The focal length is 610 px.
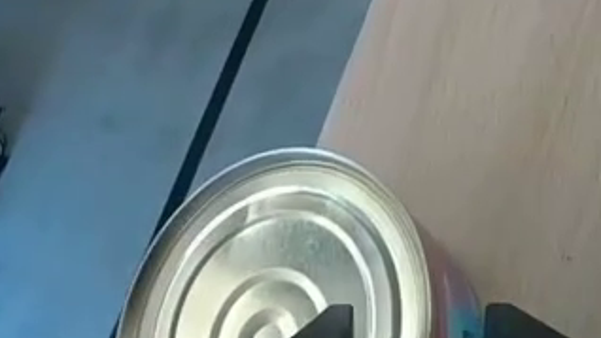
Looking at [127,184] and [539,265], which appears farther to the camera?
[127,184]

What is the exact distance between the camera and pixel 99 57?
2.461m

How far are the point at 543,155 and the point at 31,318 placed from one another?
218.8 centimetres

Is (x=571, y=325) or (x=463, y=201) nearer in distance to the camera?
(x=571, y=325)

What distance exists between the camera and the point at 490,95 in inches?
6.78

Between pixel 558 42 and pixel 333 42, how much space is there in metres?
1.590

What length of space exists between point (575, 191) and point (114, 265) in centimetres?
190.8

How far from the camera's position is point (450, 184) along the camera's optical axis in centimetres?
16.8

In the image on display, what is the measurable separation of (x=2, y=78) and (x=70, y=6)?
0.451 metres

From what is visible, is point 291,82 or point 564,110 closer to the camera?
point 564,110

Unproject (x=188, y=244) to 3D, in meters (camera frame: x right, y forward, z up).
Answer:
(-0.026, 0.149, -0.018)

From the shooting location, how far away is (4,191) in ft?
8.138

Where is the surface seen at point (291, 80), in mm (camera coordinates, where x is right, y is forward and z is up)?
(-17, 1767, 246)

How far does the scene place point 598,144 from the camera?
148 mm

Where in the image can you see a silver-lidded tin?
(291, 327)

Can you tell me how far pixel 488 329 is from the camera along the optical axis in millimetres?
97

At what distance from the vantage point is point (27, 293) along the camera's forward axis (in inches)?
84.10

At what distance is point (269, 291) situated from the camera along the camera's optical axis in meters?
0.133
